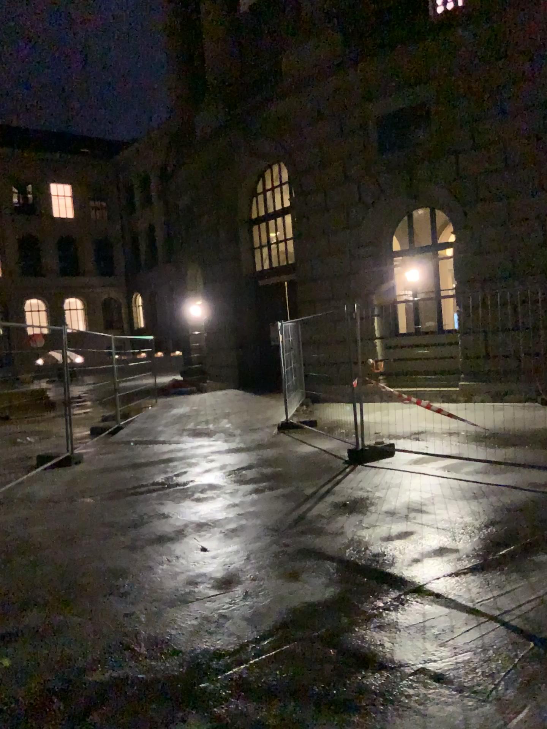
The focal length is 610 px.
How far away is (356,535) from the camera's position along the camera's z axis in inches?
183

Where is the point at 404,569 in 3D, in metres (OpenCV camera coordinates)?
(0.86, 1.38, 3.93)

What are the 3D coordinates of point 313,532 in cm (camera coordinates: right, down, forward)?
(32, 138, 478)

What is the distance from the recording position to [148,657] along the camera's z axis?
298 centimetres

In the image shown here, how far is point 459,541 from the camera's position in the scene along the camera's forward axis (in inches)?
173

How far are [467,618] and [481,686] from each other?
64cm

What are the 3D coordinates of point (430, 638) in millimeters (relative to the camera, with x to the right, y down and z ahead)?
(785, 1400, 3023)

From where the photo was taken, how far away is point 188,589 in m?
3.79

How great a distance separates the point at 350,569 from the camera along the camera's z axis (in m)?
3.99

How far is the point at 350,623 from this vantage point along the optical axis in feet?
10.6

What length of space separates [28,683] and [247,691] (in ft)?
3.37

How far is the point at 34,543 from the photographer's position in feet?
16.0

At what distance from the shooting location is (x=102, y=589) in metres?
3.87

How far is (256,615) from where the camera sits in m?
3.38
